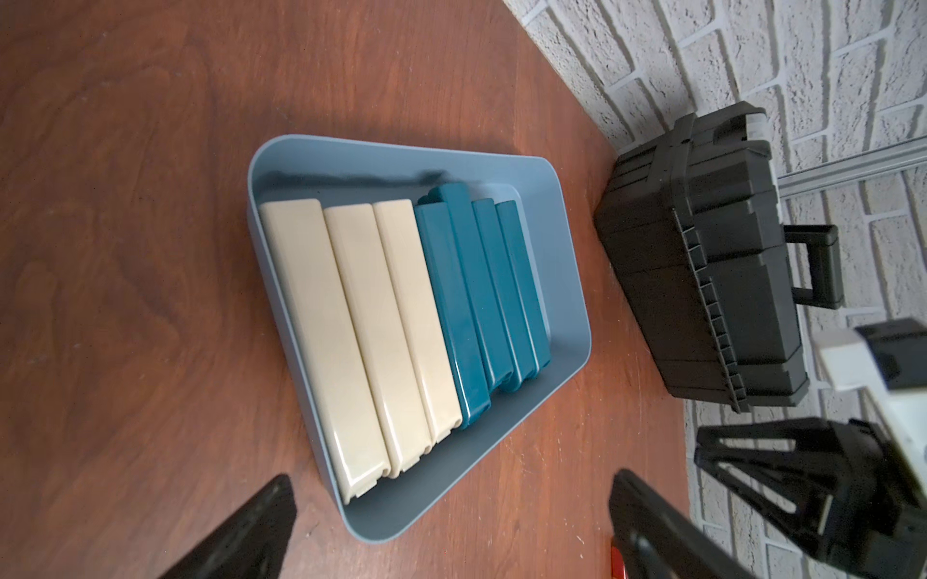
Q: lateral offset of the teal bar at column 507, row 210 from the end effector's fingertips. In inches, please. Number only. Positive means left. -1.5
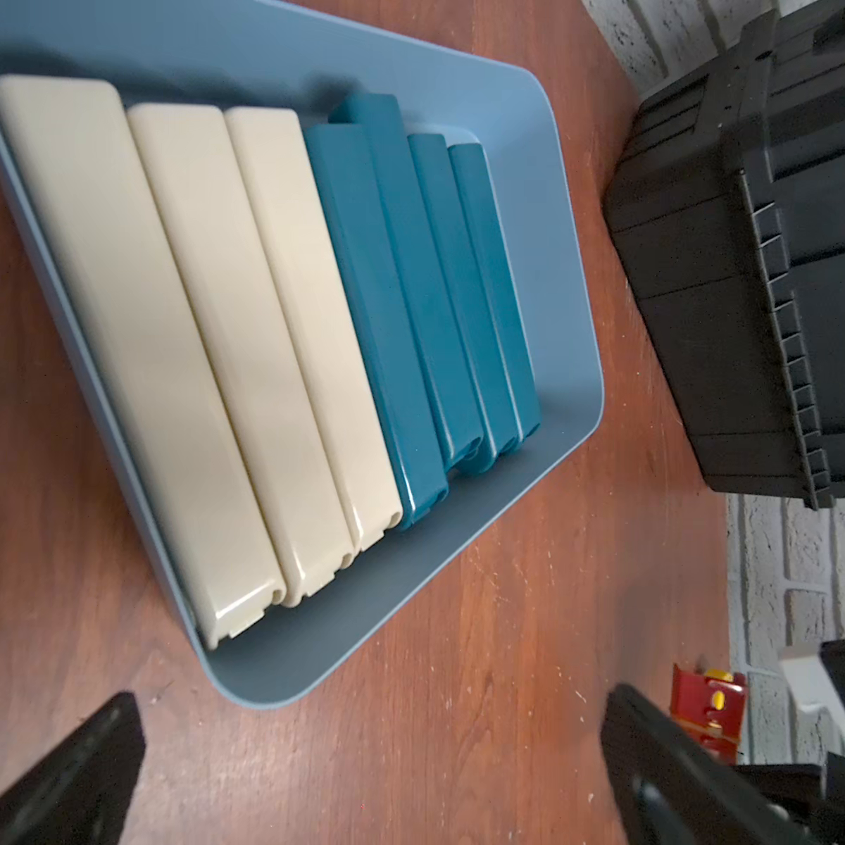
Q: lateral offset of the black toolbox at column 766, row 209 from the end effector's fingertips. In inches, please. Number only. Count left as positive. -10.9
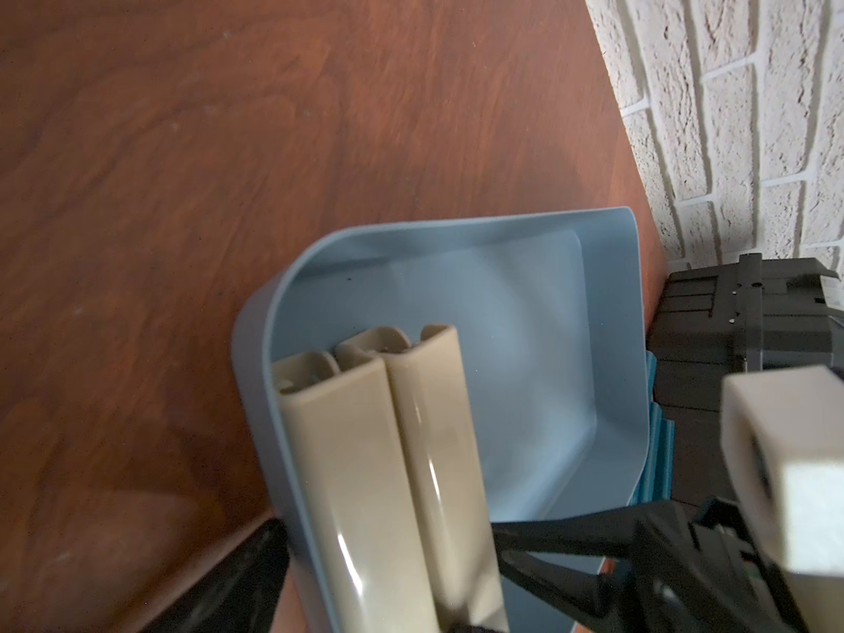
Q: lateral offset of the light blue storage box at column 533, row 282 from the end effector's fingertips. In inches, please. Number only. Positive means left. -1.7
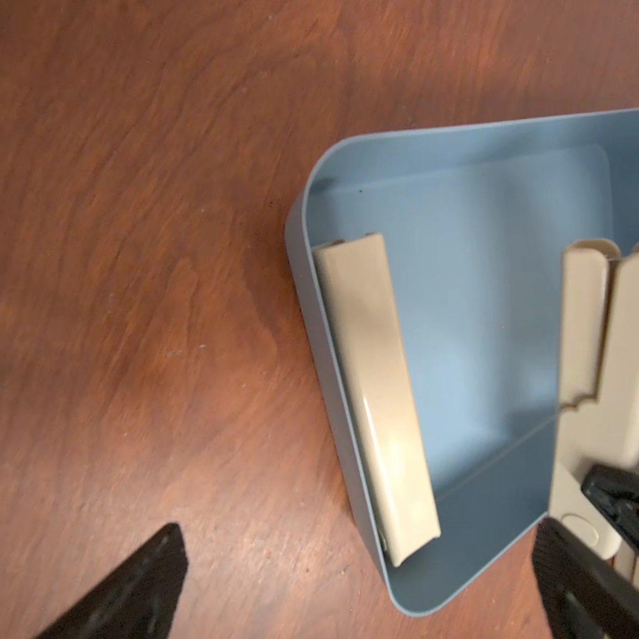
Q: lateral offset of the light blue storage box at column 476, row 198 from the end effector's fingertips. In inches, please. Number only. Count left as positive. -2.4
